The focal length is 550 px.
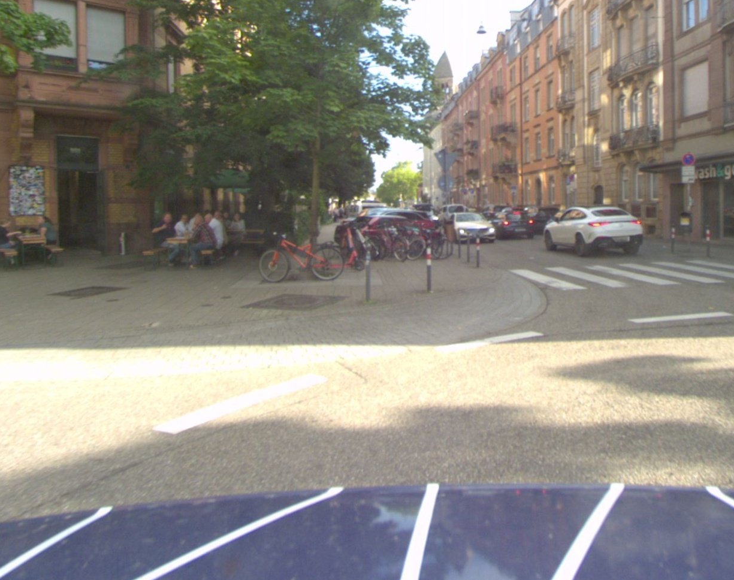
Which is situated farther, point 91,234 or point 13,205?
point 91,234

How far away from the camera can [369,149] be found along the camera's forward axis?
44.4ft

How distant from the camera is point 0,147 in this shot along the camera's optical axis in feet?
52.7

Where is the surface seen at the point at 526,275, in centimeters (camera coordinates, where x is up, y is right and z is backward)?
(36, 411, -1344)

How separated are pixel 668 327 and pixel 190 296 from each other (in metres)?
8.25

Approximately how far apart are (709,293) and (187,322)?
9184 mm

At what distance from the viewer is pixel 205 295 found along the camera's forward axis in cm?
1092

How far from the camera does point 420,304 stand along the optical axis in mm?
9462

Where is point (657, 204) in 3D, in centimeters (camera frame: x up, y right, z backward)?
(383, 1327, -2292)

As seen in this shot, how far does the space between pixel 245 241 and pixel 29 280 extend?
228 inches

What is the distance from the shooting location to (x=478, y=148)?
59.5m

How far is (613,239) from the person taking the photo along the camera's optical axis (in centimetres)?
1542

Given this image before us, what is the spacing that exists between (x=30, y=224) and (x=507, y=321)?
1457cm

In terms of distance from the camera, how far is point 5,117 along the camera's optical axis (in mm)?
15986

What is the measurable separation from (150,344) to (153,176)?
9.15 metres

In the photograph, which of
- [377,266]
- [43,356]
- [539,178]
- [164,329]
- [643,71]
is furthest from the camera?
[539,178]

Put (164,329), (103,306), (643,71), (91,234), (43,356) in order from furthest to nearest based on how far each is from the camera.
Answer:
(643,71) > (91,234) > (103,306) > (164,329) > (43,356)

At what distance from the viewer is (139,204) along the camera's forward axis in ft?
59.4

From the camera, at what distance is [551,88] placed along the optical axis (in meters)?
36.0

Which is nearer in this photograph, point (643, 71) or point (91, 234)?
point (91, 234)

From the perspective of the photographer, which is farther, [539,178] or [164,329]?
[539,178]

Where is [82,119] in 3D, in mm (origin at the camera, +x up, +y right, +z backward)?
(5029, -8094, -16451)

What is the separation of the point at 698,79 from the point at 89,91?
70.2 feet
